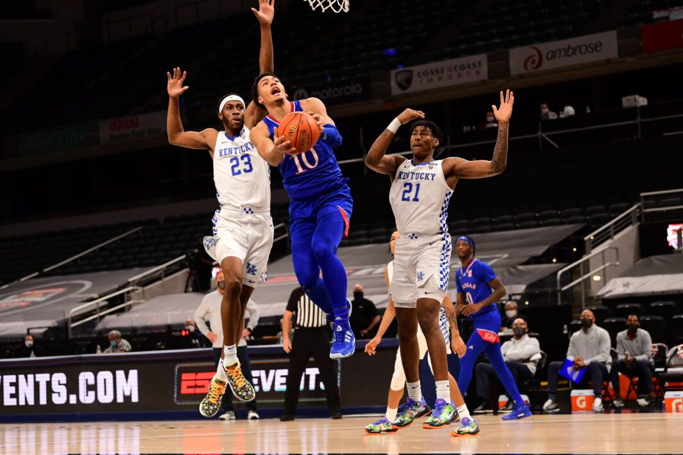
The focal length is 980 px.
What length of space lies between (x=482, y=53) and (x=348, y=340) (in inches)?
686

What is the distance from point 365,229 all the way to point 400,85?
12.3 ft

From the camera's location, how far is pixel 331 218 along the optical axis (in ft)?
24.2

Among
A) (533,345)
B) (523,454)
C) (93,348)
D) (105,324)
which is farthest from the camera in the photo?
(105,324)

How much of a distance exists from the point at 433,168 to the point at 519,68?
15221 millimetres

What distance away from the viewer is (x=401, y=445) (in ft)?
25.8

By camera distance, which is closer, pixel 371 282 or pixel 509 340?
pixel 509 340

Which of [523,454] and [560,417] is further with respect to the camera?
[560,417]

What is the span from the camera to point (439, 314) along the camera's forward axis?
829cm

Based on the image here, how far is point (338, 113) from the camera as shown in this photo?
26875 mm

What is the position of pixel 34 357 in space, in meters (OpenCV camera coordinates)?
(-5.09, 2.16, 16.30)

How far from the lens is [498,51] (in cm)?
2307

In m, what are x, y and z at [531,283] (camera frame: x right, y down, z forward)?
(3.21, 0.95, 16.58)

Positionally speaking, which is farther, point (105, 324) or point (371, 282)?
point (105, 324)

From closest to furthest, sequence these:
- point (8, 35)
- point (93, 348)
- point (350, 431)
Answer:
point (350, 431) < point (93, 348) < point (8, 35)

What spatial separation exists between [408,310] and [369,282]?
1126cm

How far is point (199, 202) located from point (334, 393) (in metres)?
17.1

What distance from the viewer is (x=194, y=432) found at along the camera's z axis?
11.1 m

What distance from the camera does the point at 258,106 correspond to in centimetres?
763

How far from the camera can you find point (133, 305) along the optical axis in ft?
80.6

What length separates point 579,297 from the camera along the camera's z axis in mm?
17842

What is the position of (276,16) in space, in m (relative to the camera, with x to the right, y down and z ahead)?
(-2.14, -6.95, 32.31)

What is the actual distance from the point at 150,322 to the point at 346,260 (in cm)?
461
